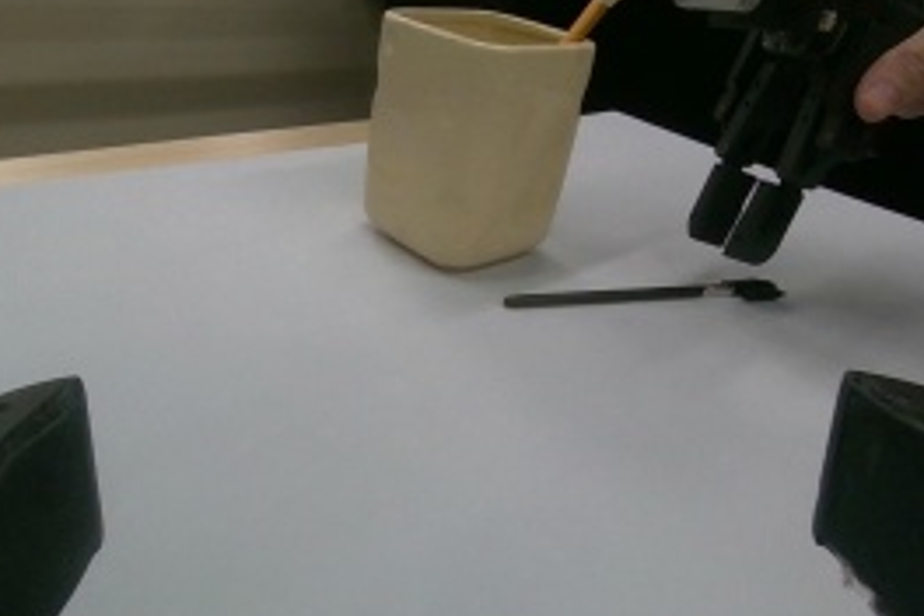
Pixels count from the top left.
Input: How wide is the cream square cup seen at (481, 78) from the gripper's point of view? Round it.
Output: 10 cm.
